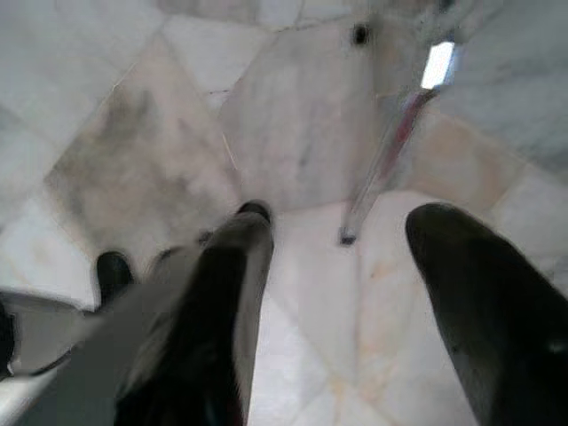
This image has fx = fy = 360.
For this image, determine the depth of the surface at [318, 327]. Give it in centimeters. Just the number.
Answer: 65.0
From the camera, how far is the marble floor @ [293, 133]? Give it in centimeters. Just the number.
Answer: 62.5
What is the direct line distance between the marble floor @ [293, 133] and the surface at [90, 36]? Give it in centimeters. Just the number.
Answer: 39.2
nearer the camera? the surface at [90, 36] or the surface at [266, 237]
Answer: surface at [266, 237]
How far from the camera would you say the surface at [175, 44] is? Give it in centimeters. Just the number.
Answer: 61.7
